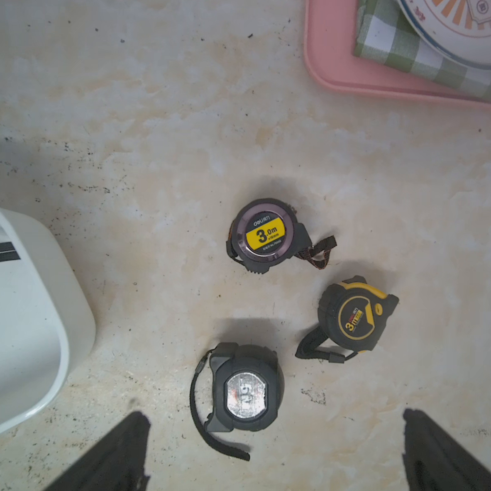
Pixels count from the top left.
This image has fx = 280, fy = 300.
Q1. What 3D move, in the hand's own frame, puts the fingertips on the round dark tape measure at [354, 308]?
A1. Right by 6.8 centimetres / down by 6.6 centimetres / forward by 14.9 centimetres

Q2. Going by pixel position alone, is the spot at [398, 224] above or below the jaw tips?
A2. Above

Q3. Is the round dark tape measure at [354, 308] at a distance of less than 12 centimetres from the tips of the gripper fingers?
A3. No

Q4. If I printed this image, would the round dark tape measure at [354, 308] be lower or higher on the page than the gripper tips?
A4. Higher

